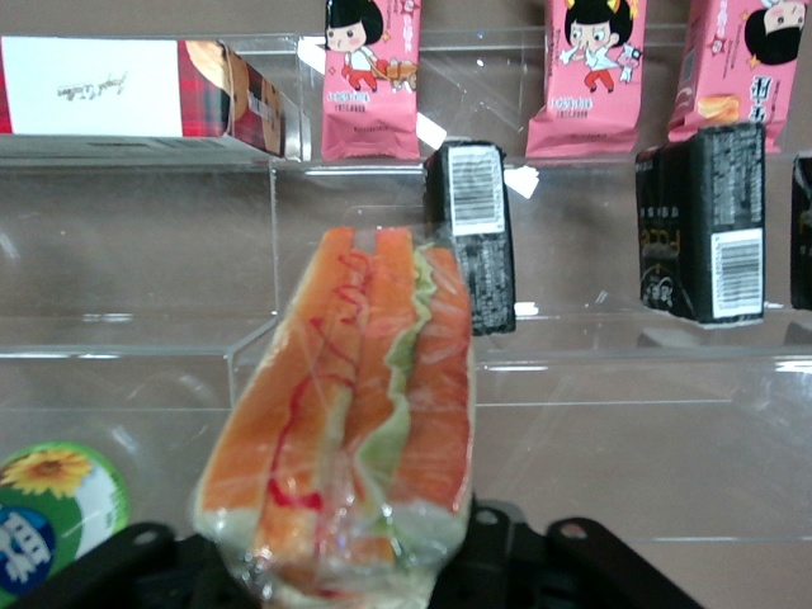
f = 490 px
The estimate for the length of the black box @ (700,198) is 0.072 m.
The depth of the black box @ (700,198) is 0.180 m.
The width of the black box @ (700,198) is 0.048 m.
